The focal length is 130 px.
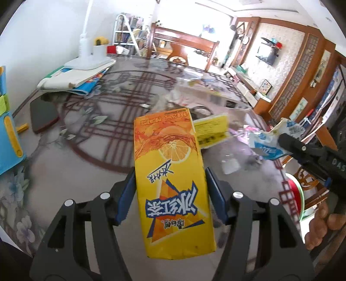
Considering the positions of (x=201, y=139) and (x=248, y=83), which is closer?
(x=201, y=139)

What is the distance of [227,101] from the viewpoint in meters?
0.223

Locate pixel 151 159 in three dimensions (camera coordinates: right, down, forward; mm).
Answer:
(-17, 20, 108)

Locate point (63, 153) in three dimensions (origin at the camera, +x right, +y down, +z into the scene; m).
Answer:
(-0.201, 0.033, 0.183)

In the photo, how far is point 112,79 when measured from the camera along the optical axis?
1.304 ft

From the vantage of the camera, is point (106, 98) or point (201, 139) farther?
point (106, 98)

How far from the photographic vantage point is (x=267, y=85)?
89.89 inches

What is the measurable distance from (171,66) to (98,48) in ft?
1.184

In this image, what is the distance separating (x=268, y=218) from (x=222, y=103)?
0.210 m

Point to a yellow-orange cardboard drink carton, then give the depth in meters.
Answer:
(173, 179), 0.097 meters

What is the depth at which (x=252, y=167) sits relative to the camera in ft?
0.895

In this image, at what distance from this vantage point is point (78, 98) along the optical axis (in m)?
0.293

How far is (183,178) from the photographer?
0.315ft

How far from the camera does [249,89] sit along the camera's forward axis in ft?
8.181

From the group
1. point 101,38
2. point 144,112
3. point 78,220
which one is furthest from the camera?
point 101,38

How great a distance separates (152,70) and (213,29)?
16.493 ft

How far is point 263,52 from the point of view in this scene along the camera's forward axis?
229.0cm

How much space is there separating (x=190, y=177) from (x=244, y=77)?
3621 mm
